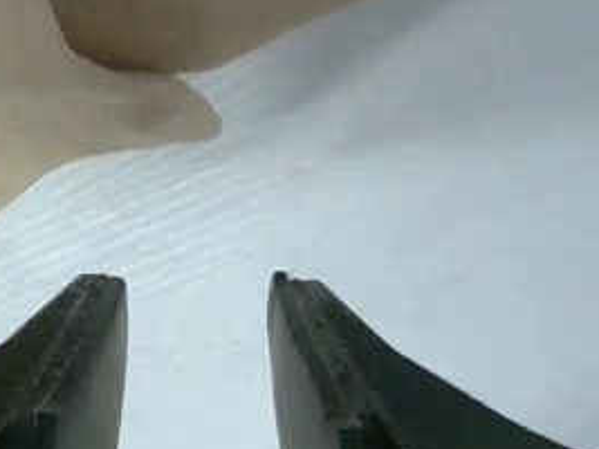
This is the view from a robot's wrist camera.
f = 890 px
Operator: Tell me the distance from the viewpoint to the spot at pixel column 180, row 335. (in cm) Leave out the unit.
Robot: 21.5
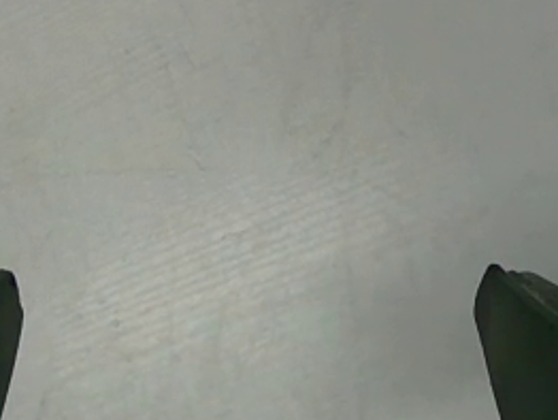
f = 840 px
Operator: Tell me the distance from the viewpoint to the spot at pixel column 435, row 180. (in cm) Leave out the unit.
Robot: 33.0
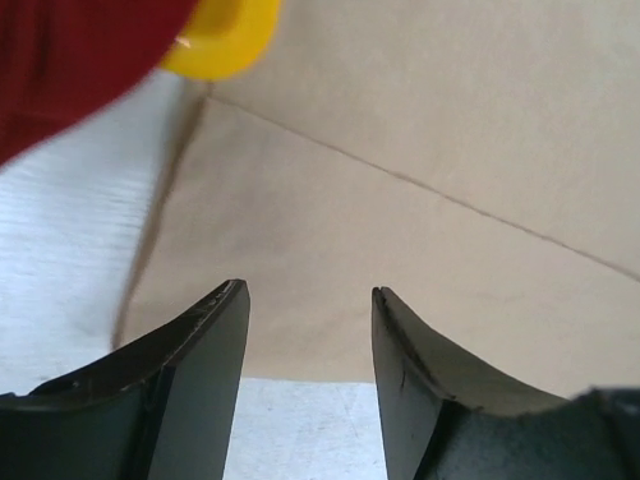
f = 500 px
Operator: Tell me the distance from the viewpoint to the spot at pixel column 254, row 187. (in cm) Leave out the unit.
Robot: 21.7
